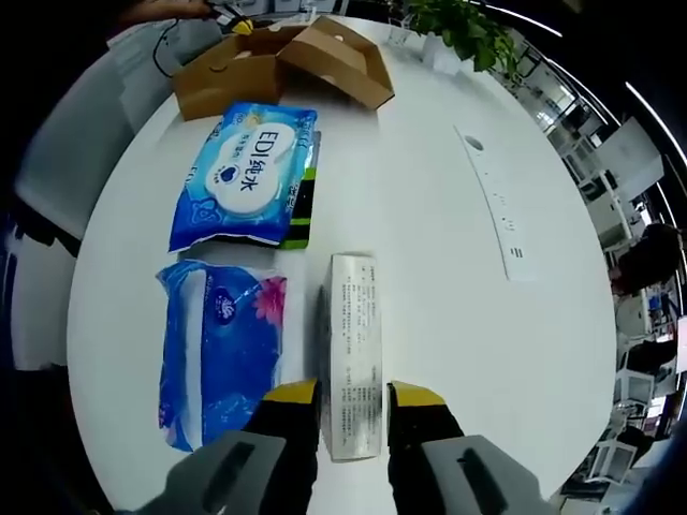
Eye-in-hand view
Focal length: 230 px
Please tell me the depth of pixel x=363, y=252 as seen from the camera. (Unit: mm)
Roughly 200 mm from the viewpoint.
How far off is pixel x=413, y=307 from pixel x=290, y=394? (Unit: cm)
approx 13.6 cm
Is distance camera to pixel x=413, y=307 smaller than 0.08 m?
no
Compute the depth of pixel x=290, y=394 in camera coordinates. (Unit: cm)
It's roughly 8.8 cm from the lens.
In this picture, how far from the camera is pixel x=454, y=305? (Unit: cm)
The depth is 20.4 cm.
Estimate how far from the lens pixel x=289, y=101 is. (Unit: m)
About 0.252 m.
